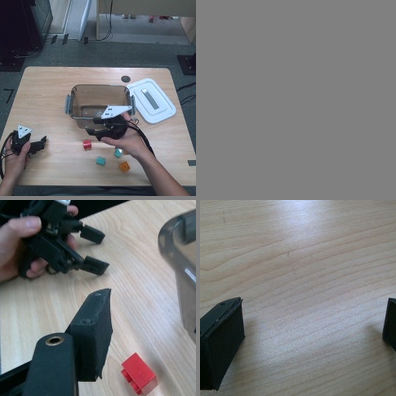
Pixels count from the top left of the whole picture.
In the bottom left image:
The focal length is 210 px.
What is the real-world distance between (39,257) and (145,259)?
6.63 inches

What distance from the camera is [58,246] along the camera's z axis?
291mm

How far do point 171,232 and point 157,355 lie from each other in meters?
0.139

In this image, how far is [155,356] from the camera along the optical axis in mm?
229

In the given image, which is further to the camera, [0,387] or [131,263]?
[131,263]

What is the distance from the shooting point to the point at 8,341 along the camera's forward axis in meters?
0.309

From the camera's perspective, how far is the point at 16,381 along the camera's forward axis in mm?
72

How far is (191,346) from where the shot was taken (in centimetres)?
22.1

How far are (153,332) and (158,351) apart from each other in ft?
0.083

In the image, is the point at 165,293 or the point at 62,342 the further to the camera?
the point at 165,293

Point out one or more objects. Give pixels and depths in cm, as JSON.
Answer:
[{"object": "red brick", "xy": [139, 374], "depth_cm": 19.2}, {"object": "bin", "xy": [184, 231], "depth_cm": 17.0}]

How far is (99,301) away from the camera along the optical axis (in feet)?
0.299

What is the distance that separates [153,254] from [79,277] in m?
0.128

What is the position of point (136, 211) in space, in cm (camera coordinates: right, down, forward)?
(8.1, -18.4, 42.4)

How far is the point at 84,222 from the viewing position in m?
0.448

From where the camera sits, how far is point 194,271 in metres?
0.126

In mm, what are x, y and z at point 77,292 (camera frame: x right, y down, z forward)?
(-29, -10, 328)

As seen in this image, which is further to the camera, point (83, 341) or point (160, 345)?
point (160, 345)
